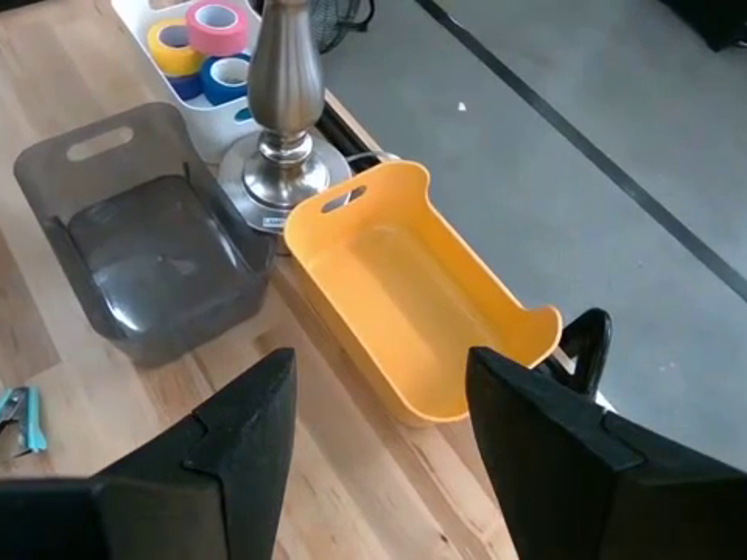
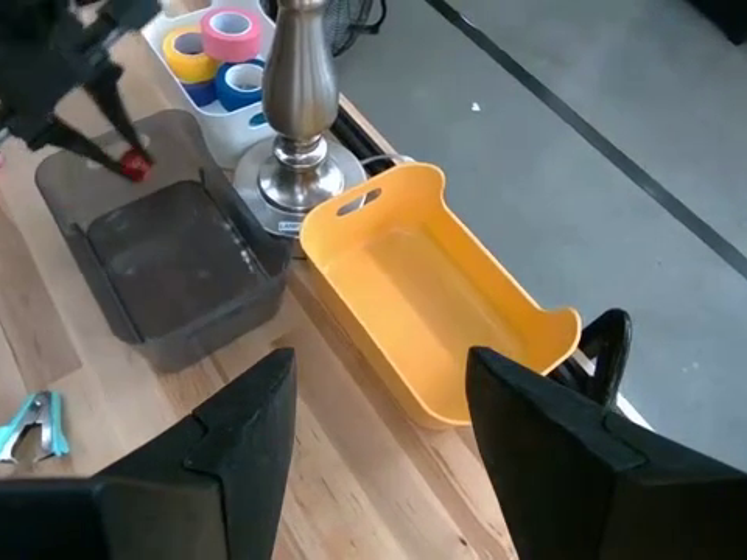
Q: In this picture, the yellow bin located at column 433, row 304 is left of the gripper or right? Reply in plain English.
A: With respect to the fingers, the yellow bin located at column 433, row 304 is located on the right.
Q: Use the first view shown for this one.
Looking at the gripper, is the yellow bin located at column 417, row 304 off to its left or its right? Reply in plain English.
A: Relative to my fingers, the yellow bin located at column 417, row 304 is on my right.
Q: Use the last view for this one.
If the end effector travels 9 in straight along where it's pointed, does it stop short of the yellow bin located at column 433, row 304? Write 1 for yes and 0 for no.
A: 1
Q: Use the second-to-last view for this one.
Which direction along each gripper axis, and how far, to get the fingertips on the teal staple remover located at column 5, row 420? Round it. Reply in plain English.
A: The TCP reaches the teal staple remover located at column 5, row 420 after a tool-frame translation of 10 in to the left, 7 in down and 8 in forward.
